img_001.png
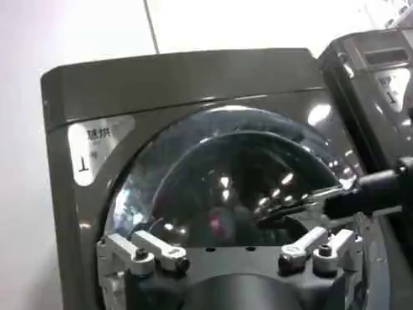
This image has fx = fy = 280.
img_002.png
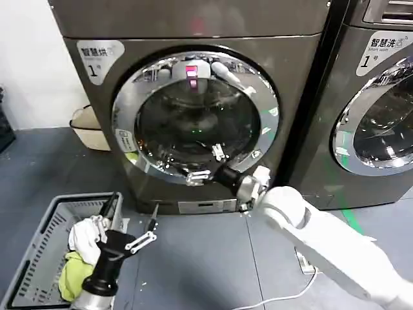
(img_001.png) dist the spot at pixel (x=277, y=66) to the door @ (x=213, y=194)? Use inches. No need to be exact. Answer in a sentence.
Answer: The actual distance between the spot at pixel (x=277, y=66) and the door @ (x=213, y=194) is close to 15 inches.
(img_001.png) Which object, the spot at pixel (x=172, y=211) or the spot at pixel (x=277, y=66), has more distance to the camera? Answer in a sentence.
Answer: Ranking the spot at pixel (x=172, y=211) and the spot at pixel (x=277, y=66) by depth, the farther comes out as the spot at pixel (x=277, y=66).
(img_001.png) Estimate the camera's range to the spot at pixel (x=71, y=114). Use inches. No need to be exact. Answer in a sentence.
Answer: From the lens, the spot at pixel (x=71, y=114) is about 21 inches away.
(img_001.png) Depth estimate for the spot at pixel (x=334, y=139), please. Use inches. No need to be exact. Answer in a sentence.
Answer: The range from the camera to the spot at pixel (x=334, y=139) is 26 inches.
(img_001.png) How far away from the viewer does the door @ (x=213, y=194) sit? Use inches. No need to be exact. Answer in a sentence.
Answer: Relative to the camera, the door @ (x=213, y=194) sits at a depth of 22 inches.
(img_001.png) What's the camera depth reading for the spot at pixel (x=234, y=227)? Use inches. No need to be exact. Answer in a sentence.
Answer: The scene depth at the spot at pixel (x=234, y=227) is 22 inches.
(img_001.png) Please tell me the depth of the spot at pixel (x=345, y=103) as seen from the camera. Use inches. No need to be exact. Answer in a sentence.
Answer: The distance from the camera to the spot at pixel (x=345, y=103) is 29 inches.
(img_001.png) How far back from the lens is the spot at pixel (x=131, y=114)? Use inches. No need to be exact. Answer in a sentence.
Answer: The z-distance from the camera to the spot at pixel (x=131, y=114) is 22 inches.
